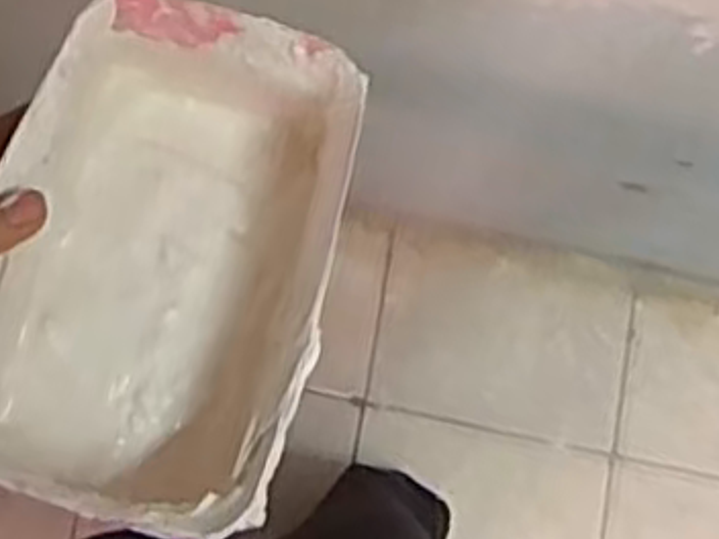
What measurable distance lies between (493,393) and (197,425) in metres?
1.085

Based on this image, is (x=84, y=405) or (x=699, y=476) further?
(x=699, y=476)

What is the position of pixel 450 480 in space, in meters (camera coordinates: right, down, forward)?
(0.101, 0.242, 1.527)

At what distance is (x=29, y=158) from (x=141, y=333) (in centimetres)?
8.5

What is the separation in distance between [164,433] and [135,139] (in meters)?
0.121

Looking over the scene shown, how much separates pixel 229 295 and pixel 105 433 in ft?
0.232

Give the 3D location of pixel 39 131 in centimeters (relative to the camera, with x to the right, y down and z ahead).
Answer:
(-11.4, -4.9, 44.7)

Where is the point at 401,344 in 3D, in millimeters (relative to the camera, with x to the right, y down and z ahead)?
(46, 86, 1531)

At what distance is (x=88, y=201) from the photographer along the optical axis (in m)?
0.499

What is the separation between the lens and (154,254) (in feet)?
1.632

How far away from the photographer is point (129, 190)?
50.8cm

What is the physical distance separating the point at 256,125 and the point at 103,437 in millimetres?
142

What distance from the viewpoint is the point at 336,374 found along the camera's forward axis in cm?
150.1

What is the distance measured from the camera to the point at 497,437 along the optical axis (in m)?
1.543

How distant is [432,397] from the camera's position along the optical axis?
1.531 m

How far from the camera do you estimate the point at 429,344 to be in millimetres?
1537

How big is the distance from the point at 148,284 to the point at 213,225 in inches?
1.40

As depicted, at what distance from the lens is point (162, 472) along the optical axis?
475 mm

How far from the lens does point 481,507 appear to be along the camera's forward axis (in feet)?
5.029

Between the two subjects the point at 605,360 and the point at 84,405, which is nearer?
the point at 84,405
